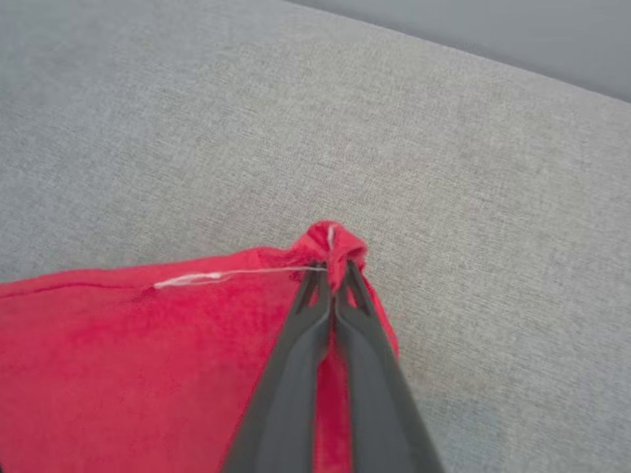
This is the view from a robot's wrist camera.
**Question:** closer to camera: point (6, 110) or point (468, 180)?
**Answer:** Point (468, 180).

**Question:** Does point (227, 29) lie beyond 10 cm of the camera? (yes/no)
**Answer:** Yes.

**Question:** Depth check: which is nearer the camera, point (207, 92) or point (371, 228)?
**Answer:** Point (371, 228).

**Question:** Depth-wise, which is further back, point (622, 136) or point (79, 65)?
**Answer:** Point (79, 65).

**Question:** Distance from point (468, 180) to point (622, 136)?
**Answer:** 9.8 cm.

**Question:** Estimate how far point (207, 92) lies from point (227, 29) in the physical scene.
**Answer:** 5.4 cm.

